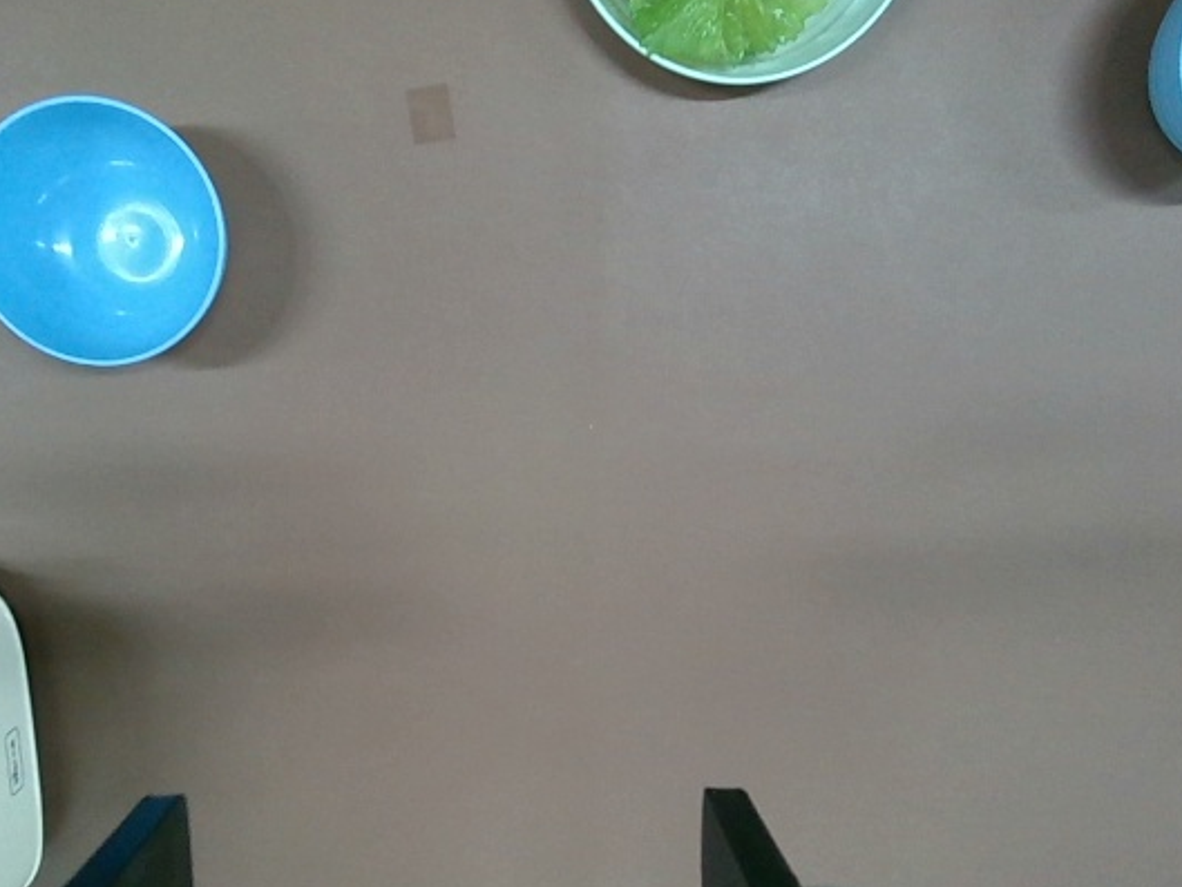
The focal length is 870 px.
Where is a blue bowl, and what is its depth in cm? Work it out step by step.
Pixel: (88, 213)
Endpoints: (92, 97), (92, 365)
Span in the image = 365 - 97 = 268 px
Real span ≈ 13.6 cm
Distance = focal length × real span / span in the image = 870 × 13.6 / 268 = 44.1 cm
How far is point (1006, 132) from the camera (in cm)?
50.1
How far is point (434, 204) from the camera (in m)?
0.50
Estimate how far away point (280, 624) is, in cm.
54.6
